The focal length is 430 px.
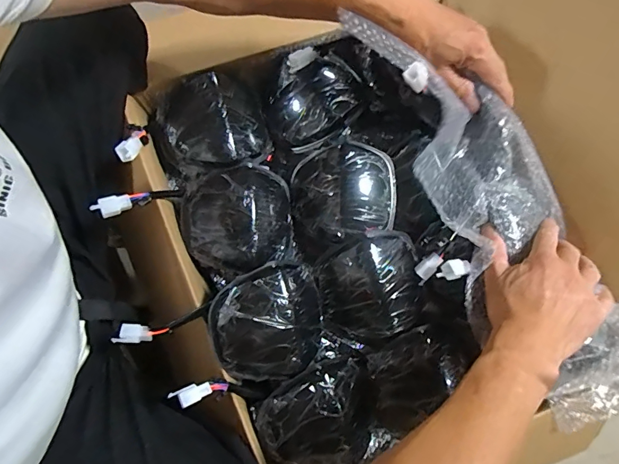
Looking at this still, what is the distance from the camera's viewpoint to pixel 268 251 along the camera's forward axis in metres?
0.49

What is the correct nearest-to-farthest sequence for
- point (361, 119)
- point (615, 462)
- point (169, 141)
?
1. point (169, 141)
2. point (361, 119)
3. point (615, 462)

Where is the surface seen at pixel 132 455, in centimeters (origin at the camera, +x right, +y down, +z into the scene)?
(-17.1, 21.7, 41.1)

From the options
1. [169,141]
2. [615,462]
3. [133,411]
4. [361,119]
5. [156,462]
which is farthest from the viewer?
[615,462]

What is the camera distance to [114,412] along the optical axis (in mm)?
450

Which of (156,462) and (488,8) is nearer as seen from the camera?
(156,462)

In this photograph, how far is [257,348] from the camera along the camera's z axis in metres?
0.44

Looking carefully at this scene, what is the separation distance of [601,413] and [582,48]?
401 millimetres

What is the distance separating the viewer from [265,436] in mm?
443

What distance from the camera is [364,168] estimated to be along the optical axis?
497 millimetres

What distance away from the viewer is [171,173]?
1.735ft

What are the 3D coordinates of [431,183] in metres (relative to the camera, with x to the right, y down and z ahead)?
(0.130, -0.052, 0.453)

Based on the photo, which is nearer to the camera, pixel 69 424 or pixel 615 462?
pixel 69 424

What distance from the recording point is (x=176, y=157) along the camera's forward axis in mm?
508

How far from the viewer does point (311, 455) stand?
44.0 centimetres

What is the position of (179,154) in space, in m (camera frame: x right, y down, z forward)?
(-0.155, -0.092, 0.506)

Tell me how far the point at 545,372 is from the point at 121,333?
401mm

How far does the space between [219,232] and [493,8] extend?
1.377 feet

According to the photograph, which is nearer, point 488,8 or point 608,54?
point 608,54

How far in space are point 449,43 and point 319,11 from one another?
0.440ft

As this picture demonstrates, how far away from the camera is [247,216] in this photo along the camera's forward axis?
1.560 ft

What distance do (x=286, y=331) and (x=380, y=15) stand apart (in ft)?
1.08

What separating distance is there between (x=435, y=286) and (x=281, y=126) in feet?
0.91
